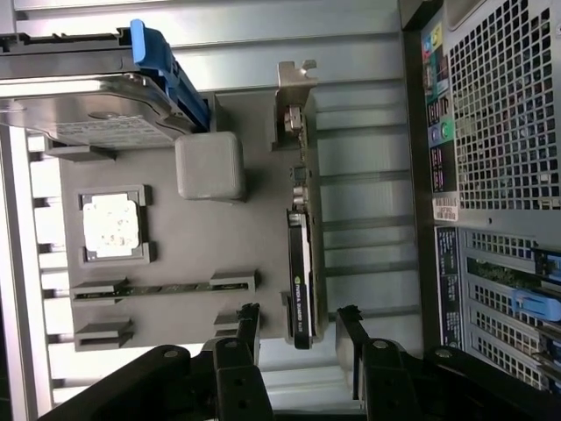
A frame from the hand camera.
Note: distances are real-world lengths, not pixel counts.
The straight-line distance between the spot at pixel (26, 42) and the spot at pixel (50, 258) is 21.6 centimetres.
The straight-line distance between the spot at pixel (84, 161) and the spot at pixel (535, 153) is 31.5 centimetres.
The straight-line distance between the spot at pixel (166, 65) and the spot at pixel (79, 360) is 28.1 centimetres.
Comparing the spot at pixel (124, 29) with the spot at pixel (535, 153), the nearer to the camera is the spot at pixel (124, 29).
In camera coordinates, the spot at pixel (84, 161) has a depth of 28.8 centimetres.
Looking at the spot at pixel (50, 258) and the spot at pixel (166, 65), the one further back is the spot at pixel (50, 258).
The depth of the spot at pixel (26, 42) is 14.0 centimetres.
